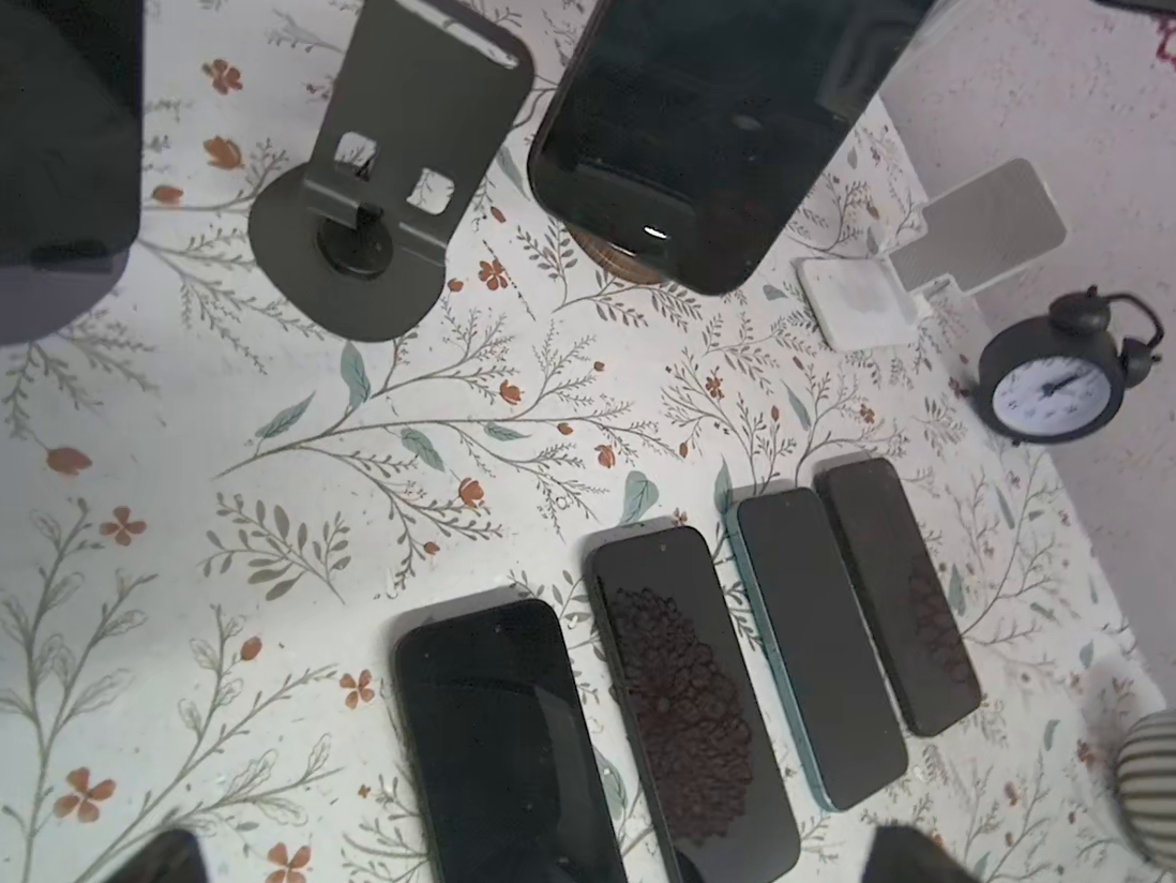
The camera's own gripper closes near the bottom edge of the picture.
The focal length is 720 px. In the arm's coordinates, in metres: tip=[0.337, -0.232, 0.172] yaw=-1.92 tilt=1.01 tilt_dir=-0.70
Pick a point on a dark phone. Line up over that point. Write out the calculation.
Dark phone: at (745, 45)
Going straight down, the gripper lands at: (277, 850)
Error right in the image ≈ 0.048 m
Error up in the image ≈ 0.164 m
Image right, in the arm's axes = (cos(yaw), sin(yaw)) = (cos(-1.92), sin(-1.92)) = (-0.342, -0.940)
Image up, in the arm's axes = (-sin(yaw), cos(yaw)) = (0.940, -0.342)
Move = error right × image right + error up × image up = 0.048 × (-0.342, -0.940) + 0.164 × (0.940, -0.342) = (0.138, -0.101) m
Target = tip + move = (0.337, -0.232) + (0.138, -0.101) = (0.475, -0.333) m
Length of the move = √(0.138² + (-0.101)²) = 0.171 m
Lined up before the move (within 0.02 m)? 0.171 ≥ 0.02, so no
